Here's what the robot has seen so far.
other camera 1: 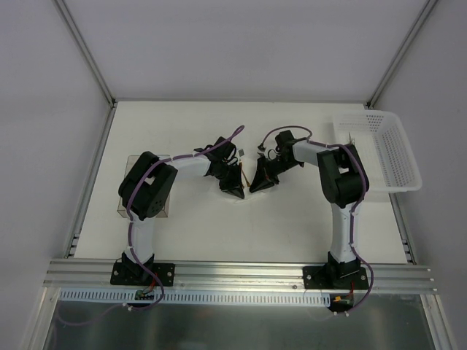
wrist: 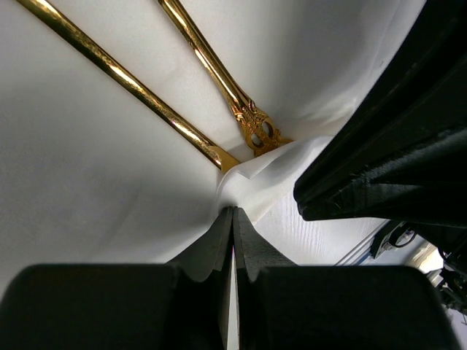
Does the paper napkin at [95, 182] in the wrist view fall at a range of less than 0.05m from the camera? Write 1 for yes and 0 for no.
0
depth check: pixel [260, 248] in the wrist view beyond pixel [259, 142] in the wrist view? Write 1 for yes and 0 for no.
0
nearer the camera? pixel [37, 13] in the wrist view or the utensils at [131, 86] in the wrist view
pixel [37, 13] in the wrist view
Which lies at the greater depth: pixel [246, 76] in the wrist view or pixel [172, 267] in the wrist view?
pixel [246, 76] in the wrist view
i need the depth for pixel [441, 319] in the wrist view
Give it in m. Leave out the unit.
0.03
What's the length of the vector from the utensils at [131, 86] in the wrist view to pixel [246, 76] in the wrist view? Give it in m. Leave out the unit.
0.04
